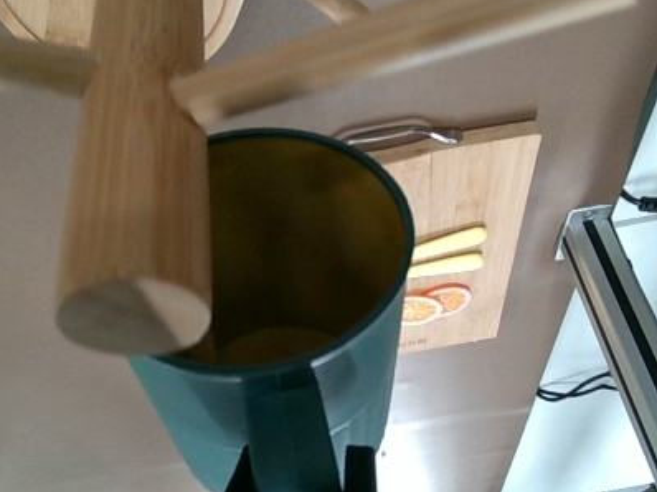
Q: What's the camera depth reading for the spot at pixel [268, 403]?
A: Around 5.0 in.
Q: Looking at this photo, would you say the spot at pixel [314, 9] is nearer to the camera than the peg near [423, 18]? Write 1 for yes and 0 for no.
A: 0
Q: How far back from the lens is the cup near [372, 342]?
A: 5.4 in or so.
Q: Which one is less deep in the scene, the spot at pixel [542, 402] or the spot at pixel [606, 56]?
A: the spot at pixel [606, 56]
